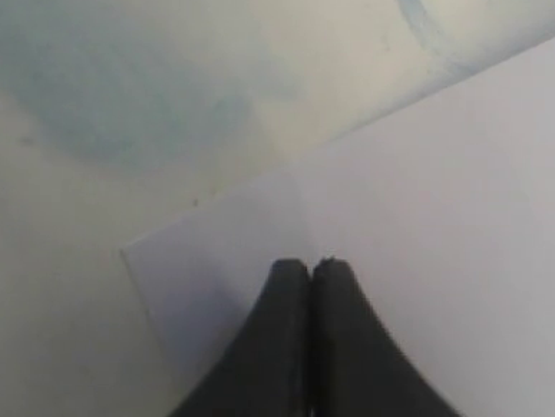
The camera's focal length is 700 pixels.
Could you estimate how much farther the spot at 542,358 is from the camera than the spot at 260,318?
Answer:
65 mm
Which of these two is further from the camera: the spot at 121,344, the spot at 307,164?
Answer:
the spot at 307,164
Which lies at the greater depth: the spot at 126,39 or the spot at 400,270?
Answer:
the spot at 400,270
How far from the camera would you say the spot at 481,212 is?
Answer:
154 mm
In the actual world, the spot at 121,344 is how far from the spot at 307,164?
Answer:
45 mm
